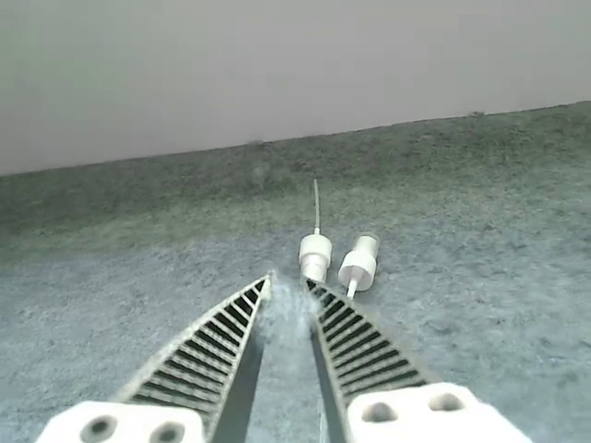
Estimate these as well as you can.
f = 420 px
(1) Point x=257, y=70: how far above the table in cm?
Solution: roughly 7.8 centimetres
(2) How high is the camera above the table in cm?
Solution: roughly 21.4 centimetres
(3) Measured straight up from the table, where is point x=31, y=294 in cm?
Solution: roughly 0.0 centimetres
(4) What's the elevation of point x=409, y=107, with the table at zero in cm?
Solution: roughly 1.8 centimetres
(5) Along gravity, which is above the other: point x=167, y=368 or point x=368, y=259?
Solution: point x=167, y=368
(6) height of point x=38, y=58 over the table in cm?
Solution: roughly 11.6 centimetres
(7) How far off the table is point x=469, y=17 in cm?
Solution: roughly 10.0 centimetres
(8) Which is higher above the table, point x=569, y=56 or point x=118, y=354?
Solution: point x=569, y=56
